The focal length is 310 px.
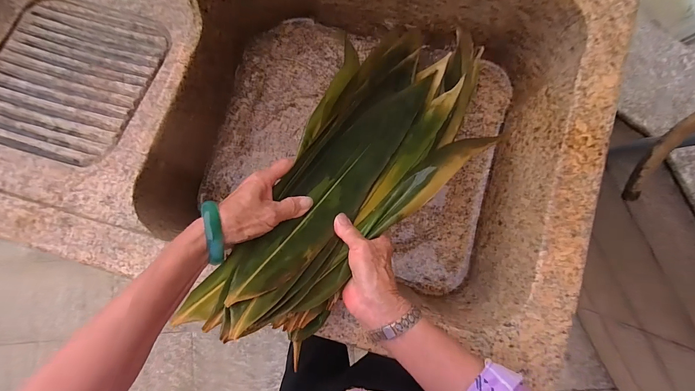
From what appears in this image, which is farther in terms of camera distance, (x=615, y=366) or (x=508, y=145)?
(x=615, y=366)

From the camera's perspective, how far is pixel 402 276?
0.56 m

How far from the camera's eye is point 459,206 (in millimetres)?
571

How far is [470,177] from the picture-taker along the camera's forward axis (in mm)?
575

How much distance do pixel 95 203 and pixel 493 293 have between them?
561 mm

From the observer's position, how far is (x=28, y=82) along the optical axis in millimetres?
462

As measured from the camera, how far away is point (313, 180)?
382 millimetres

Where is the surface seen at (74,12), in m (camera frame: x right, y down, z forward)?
(-0.449, -0.300, 0.494)

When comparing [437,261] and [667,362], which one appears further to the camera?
[667,362]

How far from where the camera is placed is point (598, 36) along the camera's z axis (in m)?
0.39

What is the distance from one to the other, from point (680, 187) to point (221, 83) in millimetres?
882

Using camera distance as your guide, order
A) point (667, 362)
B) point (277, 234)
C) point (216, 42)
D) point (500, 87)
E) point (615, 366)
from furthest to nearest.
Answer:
point (615, 366), point (667, 362), point (500, 87), point (216, 42), point (277, 234)

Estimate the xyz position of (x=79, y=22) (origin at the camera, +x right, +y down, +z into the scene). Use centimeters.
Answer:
(-43.7, -28.2, 49.0)

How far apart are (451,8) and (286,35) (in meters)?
0.31

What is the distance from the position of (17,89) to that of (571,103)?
784 millimetres

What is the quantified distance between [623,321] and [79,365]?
1206mm

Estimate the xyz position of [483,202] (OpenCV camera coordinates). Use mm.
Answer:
(242, 11, 558)

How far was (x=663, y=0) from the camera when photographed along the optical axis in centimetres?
70.3

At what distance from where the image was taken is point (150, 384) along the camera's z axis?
1.09m

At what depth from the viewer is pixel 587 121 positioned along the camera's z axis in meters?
0.38

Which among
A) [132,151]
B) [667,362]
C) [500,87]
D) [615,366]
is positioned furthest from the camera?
[615,366]

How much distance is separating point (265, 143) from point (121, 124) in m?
0.23
